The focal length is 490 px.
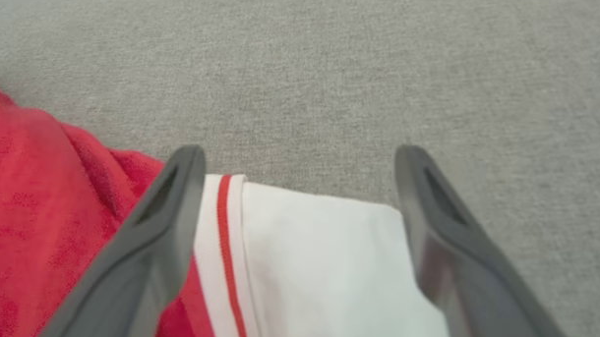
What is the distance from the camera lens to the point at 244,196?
6.31 inches

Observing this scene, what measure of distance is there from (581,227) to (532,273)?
0.026 metres

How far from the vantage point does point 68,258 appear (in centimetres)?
15.3

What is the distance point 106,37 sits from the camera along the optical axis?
290 mm

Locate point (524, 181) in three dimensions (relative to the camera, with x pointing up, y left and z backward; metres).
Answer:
(-0.004, -0.083, -0.177)

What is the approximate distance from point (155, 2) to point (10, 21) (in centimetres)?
11.4

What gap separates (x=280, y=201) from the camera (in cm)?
15.7

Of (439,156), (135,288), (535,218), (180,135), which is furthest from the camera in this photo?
(180,135)

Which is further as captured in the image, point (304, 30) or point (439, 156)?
point (304, 30)

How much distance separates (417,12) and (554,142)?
109 mm

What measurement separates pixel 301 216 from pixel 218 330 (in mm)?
41

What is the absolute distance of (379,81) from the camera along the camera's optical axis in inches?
8.76

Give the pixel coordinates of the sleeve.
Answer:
[337, 333]

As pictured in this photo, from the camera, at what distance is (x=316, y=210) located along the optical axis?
15.5 cm

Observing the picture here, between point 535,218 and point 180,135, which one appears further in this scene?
point 180,135

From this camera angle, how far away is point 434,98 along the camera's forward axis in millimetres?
211

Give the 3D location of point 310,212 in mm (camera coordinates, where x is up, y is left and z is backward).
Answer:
(-14, -3, -155)

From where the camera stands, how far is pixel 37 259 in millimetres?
154
